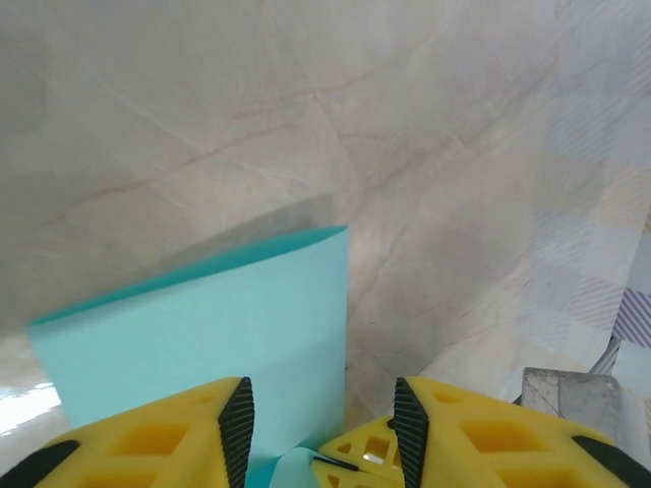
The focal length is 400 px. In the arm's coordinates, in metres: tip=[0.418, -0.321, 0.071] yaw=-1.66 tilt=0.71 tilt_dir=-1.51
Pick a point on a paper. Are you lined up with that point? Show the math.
Paper: pixel (203, 345)
Going straight down, the gripper lands at: (222, 315)
Error right in the picture ≈ -0.007 m
Error up in the picture ≈ -0.009 m
Picture right, in the arm's axes = (cos(yaw), sin(yaw)) = (cos(-1.66), sin(-1.66)) = (-0.089, -0.996)
Picture up, in the arm's axes = (-sin(yaw), cos(yaw)) = (0.996, -0.089)
Move = error right × picture right + error up × picture up = -0.007 × (-0.089, -0.996) + (-0.009) × (0.996, -0.089) = (-0.008, 0.008) m
Target = tip + move = (0.418, -0.321) + (-0.008, 0.008) = (0.410, -0.313) m
Distance to move = √((-0.008)² + 0.008²) = 0.011 m
Lined up (within 0.02 m)? 0.011 < 0.02, so yes
